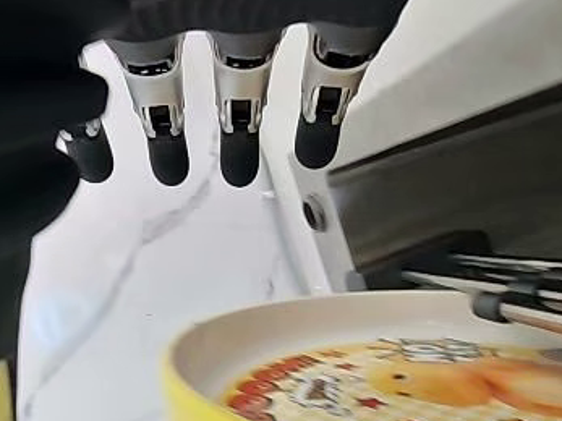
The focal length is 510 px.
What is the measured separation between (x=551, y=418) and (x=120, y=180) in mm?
411

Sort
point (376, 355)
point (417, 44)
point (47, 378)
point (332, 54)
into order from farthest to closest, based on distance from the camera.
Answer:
point (47, 378), point (417, 44), point (376, 355), point (332, 54)

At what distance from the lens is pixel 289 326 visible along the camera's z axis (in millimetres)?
220

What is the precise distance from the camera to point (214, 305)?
49.7cm

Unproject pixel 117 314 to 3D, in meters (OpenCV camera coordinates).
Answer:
(-0.162, 0.104, 0.487)

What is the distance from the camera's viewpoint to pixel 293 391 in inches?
6.73

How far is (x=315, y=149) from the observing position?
6.84 inches

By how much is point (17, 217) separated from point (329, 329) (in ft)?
0.580

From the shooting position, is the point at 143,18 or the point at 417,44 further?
the point at 417,44

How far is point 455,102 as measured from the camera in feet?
0.786

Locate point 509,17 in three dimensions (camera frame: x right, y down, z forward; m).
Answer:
(0.079, -0.067, 0.194)

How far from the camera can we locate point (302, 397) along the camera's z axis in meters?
0.167

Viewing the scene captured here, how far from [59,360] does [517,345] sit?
0.431m

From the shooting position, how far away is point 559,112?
22.7 cm

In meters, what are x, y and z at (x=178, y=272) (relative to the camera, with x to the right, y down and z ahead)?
(-0.101, 0.062, 0.491)

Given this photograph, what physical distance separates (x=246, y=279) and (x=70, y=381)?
20.5cm

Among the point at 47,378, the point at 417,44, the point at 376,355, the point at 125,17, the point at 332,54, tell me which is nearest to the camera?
the point at 125,17

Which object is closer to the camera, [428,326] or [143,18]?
[143,18]

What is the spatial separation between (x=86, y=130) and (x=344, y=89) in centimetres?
8.1

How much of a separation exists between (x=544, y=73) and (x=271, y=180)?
326 millimetres

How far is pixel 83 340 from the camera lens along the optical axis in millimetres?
484

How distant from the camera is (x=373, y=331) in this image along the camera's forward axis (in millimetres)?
222

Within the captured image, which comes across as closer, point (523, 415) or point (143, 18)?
point (143, 18)
